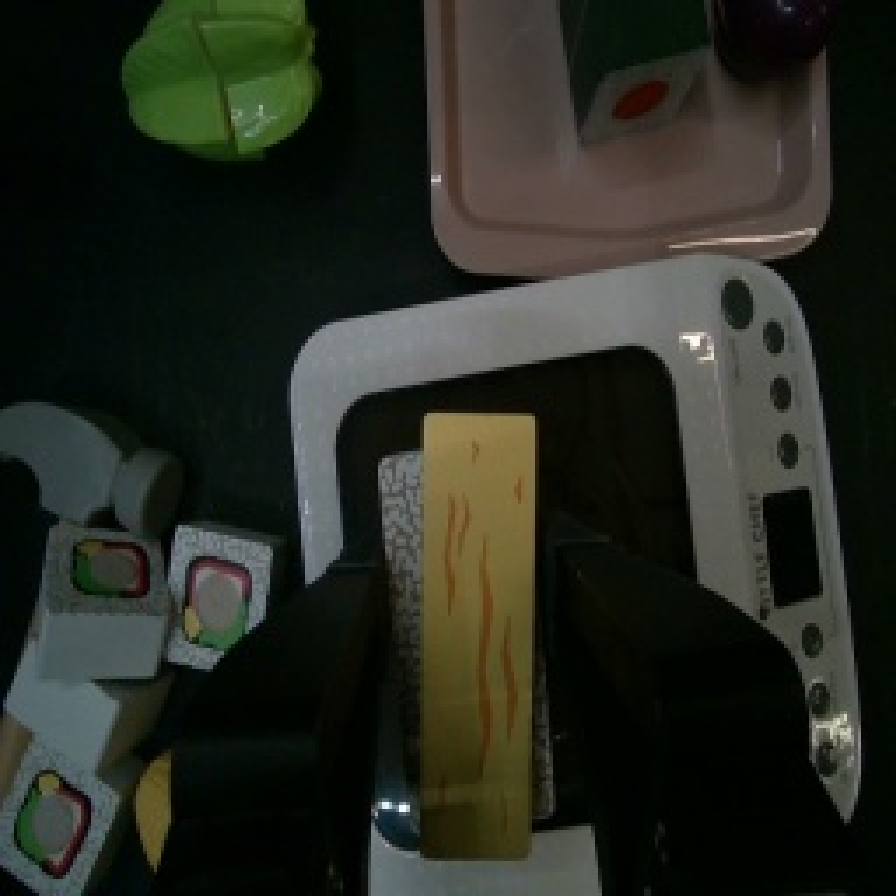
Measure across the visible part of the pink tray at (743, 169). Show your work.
Actual span ≈ 14.4 cm
Opposite edges: (432, 138), (827, 138)
Span in pixels = 827 - 432 = 395 px
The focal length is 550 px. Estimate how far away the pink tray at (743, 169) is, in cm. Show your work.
Distance = focal length * actual span / span in pixels = 550 * 14.4 / 395 = 20.1 cm
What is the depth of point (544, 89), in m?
0.211
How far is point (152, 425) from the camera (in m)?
0.211
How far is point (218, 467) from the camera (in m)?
0.210
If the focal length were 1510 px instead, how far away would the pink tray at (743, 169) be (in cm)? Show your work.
Distance = focal length * actual span / span in pixels = 1510 * 14.4 / 395 = 55.0 cm
